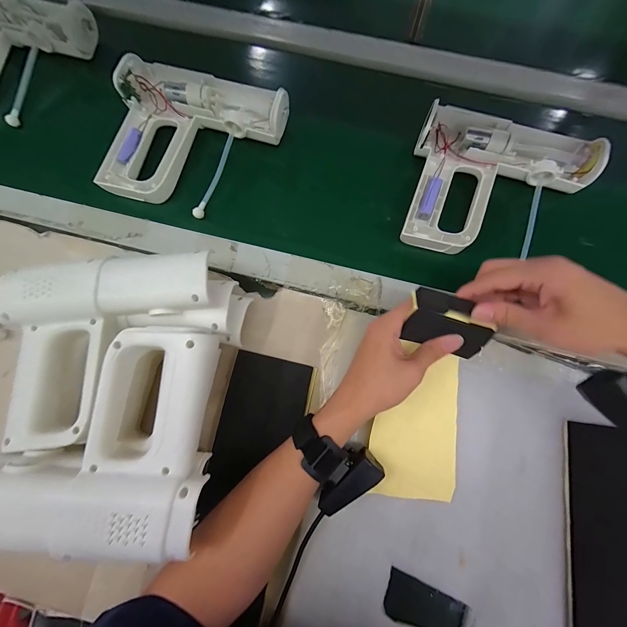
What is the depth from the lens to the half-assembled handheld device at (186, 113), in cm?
38.2
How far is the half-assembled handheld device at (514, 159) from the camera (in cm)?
36.5
